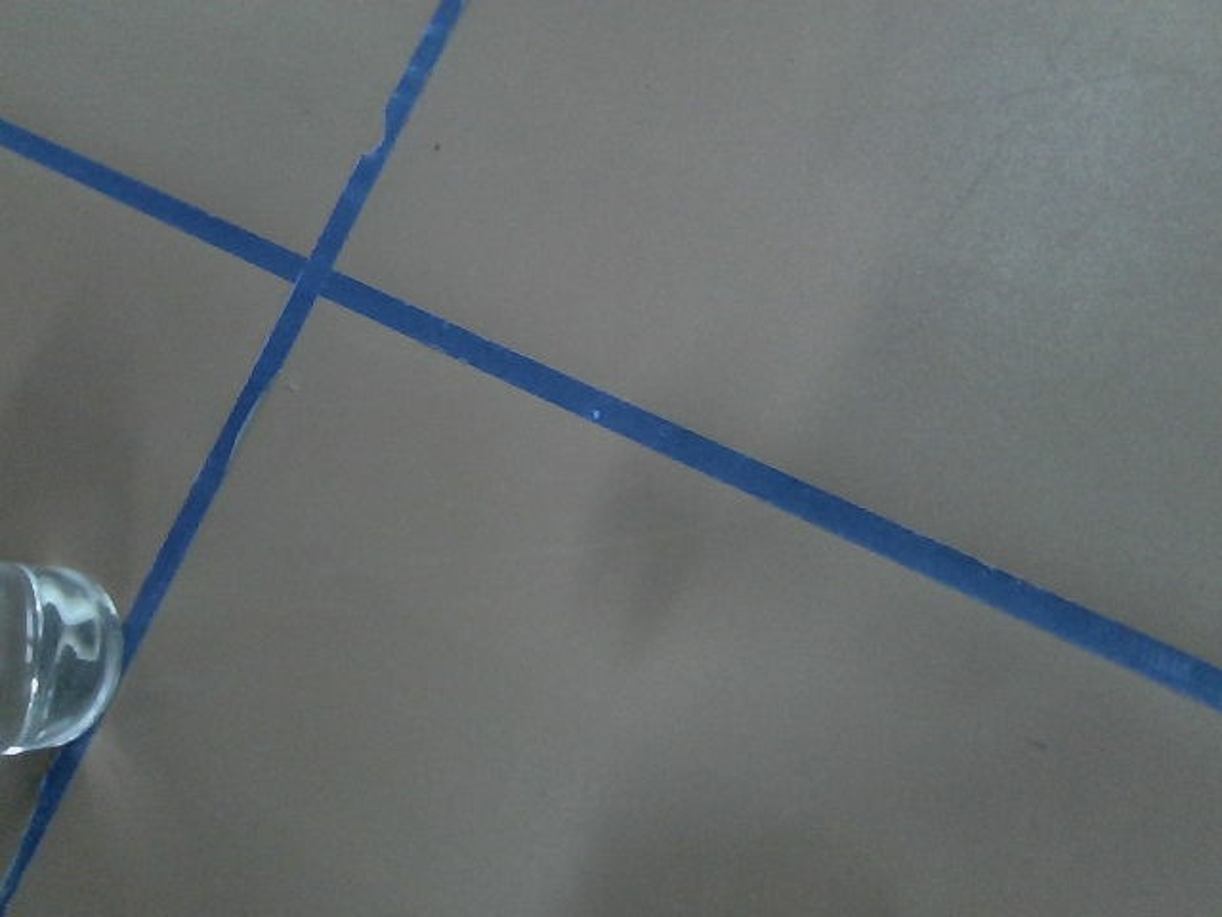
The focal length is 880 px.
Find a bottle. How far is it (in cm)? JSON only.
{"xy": [62, 635], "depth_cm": 27.6}
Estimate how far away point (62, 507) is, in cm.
31.3
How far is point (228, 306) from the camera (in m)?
0.31
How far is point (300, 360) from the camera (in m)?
0.30
